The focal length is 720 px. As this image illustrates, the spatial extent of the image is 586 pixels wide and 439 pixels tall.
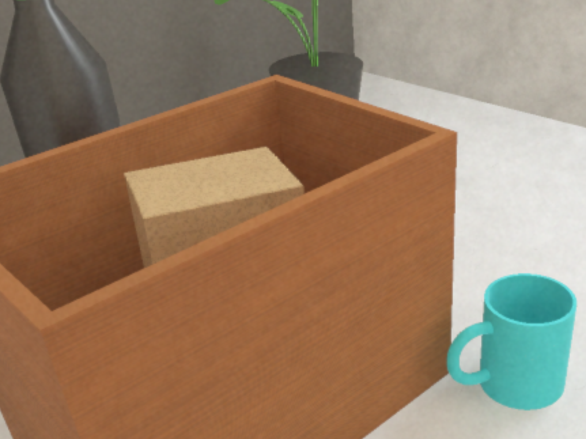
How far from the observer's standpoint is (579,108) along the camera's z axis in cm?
102.0

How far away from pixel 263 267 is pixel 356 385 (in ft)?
0.496

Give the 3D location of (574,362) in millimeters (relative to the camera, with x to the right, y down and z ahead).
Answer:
(242, 123, 597)

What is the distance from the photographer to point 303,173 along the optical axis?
0.644m

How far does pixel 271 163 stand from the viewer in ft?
1.745

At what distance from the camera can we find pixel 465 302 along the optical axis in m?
0.688

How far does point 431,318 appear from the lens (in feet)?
1.822

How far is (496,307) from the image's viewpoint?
0.581 m

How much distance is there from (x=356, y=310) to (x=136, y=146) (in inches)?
8.31

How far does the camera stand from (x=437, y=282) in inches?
21.38

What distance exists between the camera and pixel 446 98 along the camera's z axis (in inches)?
46.17

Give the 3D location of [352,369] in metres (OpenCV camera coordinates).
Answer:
(0.043, 0.107, 0.509)

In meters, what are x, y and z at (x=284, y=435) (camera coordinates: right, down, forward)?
(-0.006, 0.147, 0.483)

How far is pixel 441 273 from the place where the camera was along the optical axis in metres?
0.543
